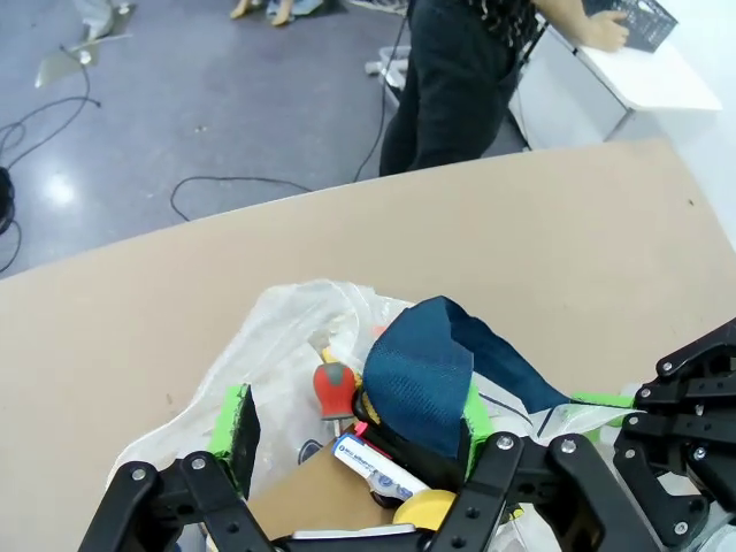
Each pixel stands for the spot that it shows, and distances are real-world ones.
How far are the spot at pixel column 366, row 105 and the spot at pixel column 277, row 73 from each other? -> Around 47.0 cm, point to point.
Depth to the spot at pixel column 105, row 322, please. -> Close to 33.7 cm.
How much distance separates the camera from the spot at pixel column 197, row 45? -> Roughly 176.0 cm.
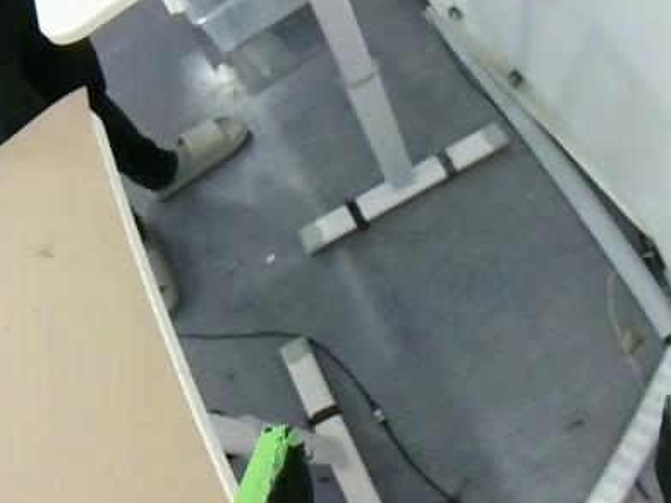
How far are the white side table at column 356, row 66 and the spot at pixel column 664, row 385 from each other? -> Around 80.6 cm, point to point.
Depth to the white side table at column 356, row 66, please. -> Close to 90.2 cm.
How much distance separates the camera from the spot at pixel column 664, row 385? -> Roughly 105.4 cm.
